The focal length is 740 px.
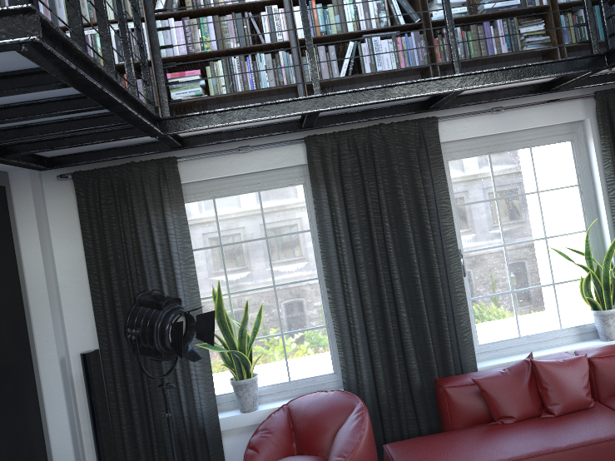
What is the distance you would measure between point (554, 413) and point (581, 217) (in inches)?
61.3

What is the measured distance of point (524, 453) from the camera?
13.6ft

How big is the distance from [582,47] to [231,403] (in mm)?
3508

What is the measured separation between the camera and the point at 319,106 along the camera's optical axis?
4.17m

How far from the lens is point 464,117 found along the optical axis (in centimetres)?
514

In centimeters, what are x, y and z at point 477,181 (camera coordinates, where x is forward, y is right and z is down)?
(530, 124, -35)

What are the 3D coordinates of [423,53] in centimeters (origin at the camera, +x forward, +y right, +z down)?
(485, 77, -118)

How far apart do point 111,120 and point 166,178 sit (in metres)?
1.39

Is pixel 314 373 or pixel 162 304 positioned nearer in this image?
pixel 162 304

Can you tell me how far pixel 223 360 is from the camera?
514cm

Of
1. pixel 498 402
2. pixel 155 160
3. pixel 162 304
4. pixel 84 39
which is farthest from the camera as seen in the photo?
pixel 155 160

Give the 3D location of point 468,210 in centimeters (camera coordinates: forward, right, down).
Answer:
(531, 117, -14)

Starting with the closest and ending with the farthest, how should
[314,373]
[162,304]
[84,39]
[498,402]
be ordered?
[84,39] < [162,304] < [498,402] < [314,373]

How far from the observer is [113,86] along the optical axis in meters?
2.99

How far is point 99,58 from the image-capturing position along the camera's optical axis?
474 cm

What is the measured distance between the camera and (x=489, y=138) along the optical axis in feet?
17.3

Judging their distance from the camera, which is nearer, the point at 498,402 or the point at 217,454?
the point at 498,402

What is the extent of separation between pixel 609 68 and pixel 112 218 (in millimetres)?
3278

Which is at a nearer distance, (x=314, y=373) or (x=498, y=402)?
(x=498, y=402)

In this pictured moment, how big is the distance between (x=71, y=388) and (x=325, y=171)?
2.18m

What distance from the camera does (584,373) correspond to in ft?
15.4

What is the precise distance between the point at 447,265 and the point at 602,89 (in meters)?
1.73

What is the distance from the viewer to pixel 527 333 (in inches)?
211
